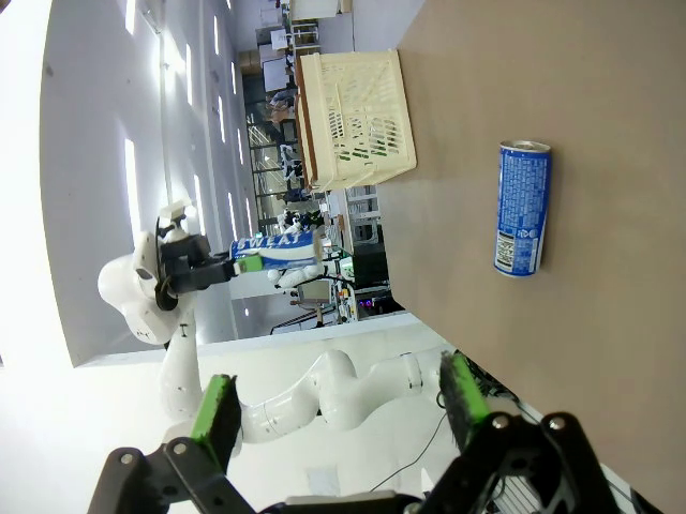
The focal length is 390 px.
For this image, is the point at (58,25) less than 100 cm away from the camera? -> No.
distance from camera to the point at (214,105) in cm? Just the number. -> 527
What is the range offset of the point at (294,197) behind the point at (68,307) in cm? Just the number. -> 404
Please tell me the depth of the point at (394,75) as seen from the camera. (Unit: cm) Just the number. -> 69
depth of the point at (284,356)
(Unit: cm) Just the number. -> 179
